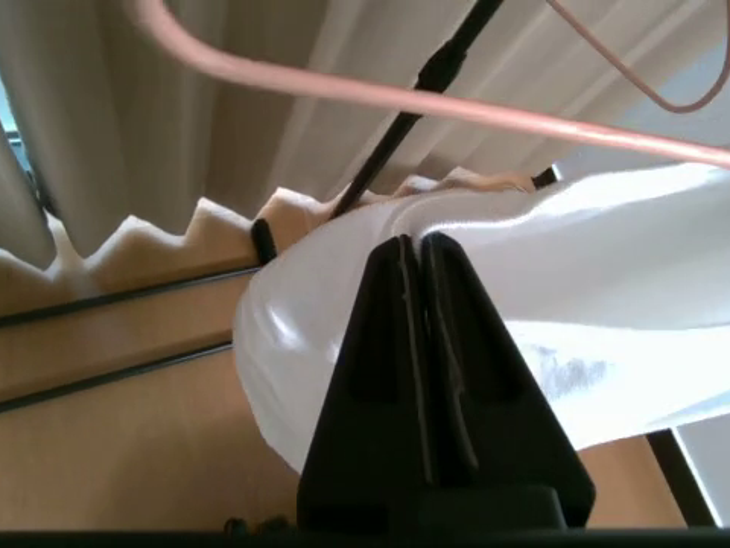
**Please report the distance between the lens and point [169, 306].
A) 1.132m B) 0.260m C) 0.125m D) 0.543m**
A

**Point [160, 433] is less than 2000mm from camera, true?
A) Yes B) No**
A

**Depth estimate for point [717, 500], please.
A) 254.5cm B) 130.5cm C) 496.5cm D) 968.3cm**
B

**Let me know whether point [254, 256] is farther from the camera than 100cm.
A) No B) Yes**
B

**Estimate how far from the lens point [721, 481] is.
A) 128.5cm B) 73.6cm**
A

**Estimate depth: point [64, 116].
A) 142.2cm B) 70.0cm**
B

